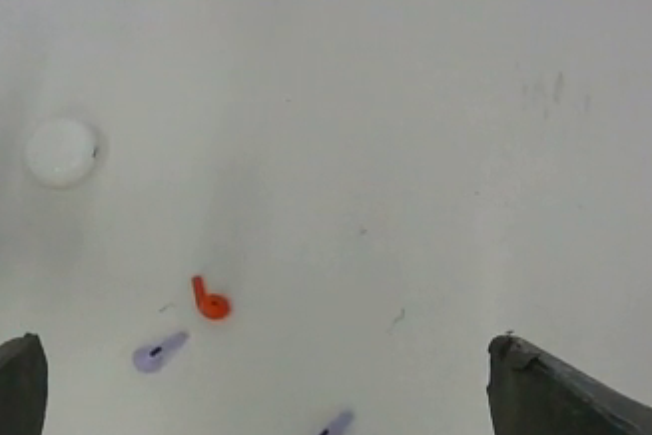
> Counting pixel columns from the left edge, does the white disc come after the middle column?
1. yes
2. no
2
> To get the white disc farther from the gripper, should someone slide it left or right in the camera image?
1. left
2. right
1
